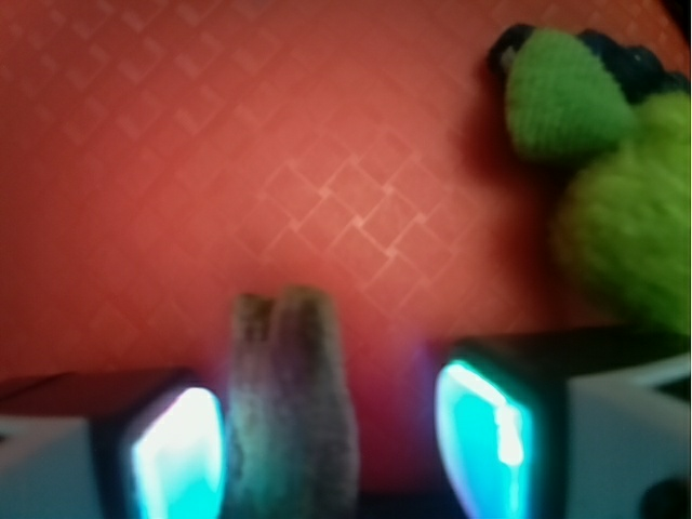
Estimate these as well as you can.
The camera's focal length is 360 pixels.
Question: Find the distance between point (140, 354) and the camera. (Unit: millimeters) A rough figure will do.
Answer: Roughly 88 millimetres

